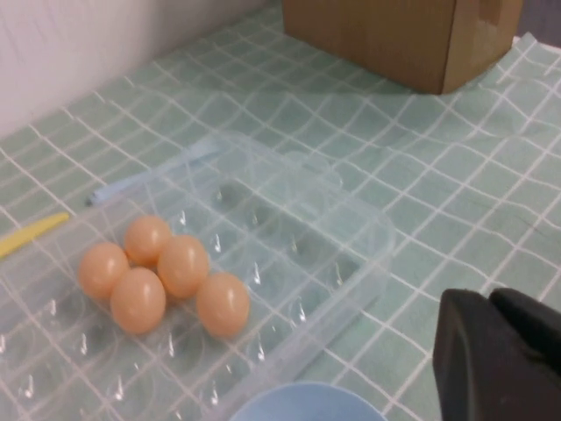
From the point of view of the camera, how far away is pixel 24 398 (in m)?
0.409

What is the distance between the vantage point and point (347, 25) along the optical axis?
0.719m

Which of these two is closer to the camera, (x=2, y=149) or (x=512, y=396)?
(x=512, y=396)

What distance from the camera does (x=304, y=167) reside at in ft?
1.927

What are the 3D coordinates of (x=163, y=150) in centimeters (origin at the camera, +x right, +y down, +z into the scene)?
(-14.1, -7.8, 63.5)

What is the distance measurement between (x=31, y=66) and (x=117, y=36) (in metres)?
0.129

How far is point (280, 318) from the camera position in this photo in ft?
1.445

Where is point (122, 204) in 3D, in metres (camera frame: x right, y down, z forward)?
(-0.151, -0.011, 0.507)

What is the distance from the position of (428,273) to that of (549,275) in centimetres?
9.7

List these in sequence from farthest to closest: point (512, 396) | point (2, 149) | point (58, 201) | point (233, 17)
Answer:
point (233, 17) → point (2, 149) → point (58, 201) → point (512, 396)

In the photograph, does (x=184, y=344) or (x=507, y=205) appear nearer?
(x=184, y=344)

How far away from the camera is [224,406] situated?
0.328 metres

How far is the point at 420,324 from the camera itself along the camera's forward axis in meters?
0.425

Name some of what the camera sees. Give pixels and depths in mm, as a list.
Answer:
- cardboard box [394, 36]: 665 mm

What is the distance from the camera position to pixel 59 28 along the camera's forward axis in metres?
0.682

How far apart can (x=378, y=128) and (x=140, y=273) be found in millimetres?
330

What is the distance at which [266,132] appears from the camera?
0.643 meters
